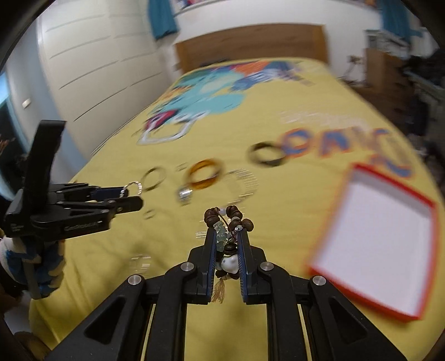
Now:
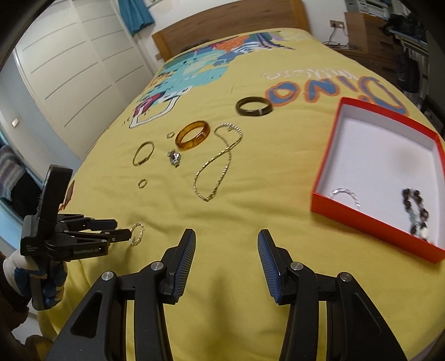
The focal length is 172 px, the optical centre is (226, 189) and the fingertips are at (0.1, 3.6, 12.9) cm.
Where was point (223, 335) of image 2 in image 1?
out of view
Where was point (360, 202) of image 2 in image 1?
[351, 271]
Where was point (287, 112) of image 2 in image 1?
[299, 167]
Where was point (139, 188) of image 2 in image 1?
[146, 218]
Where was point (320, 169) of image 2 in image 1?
[321, 236]
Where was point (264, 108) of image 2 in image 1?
[277, 159]
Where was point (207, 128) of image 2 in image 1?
[219, 170]
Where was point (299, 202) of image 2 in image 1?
[297, 265]
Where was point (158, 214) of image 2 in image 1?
[163, 252]
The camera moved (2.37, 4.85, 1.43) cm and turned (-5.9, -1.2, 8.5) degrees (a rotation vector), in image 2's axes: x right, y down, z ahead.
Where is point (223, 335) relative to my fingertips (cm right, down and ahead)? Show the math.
Same point in image 1: out of view, so can't triangulate
Estimated depth ≈ 11.7 cm
Right of the camera ≈ -0.3 cm
Down from the camera ≈ 13.6 cm
Offset = (right, down, depth) - fingertips = (-0.3, 13.6, 11.7) - (0.1, 3.6, 12.9) = (-0.4, 10.0, -1.2) cm
Would closing now pinch that exact spot? no
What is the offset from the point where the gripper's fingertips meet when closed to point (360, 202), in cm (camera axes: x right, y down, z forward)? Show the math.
Same point in image 1: (351, 271)
Lens distortion: too large to triangulate
Estimated depth ≈ 15.3 cm
Right of the camera ≈ 15.4 cm
Down from the camera ≈ 1.4 cm
Offset = (right, down, depth) - fingertips = (15.4, 1.4, 15.3) - (0.1, 3.6, 12.9) = (15.3, -2.2, 2.4) cm
Would closing now pinch that exact spot? no
